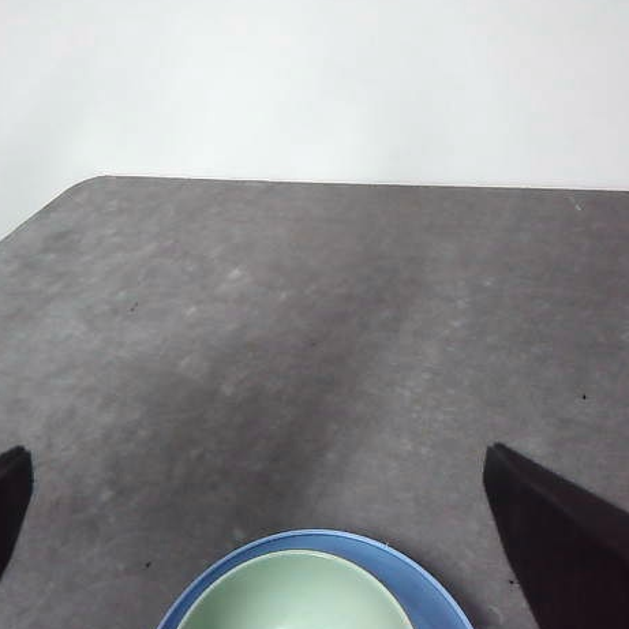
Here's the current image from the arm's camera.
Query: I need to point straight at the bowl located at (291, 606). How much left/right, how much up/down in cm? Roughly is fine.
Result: 2 centimetres to the right, then 23 centimetres down
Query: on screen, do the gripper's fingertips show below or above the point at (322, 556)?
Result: above
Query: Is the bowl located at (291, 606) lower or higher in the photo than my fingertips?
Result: lower
